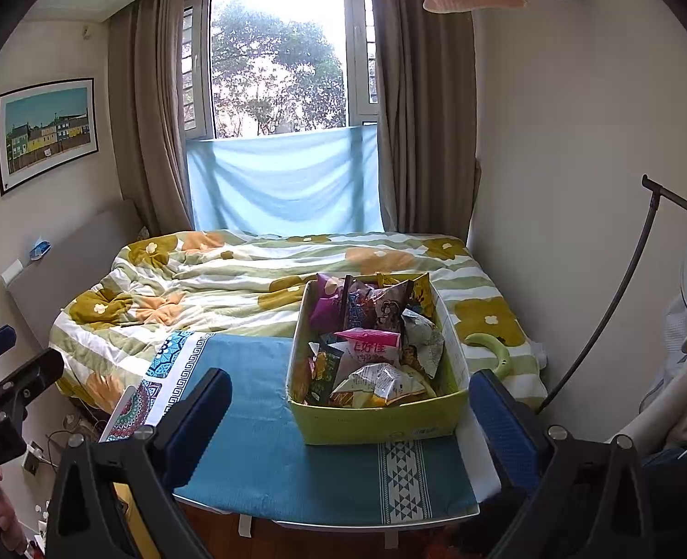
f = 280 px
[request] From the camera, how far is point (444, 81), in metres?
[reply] 1.106 metres
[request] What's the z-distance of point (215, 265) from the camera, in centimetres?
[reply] 115.3 centimetres
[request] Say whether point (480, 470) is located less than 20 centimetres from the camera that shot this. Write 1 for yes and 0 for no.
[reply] 0
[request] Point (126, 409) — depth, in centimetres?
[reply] 39.3 centimetres
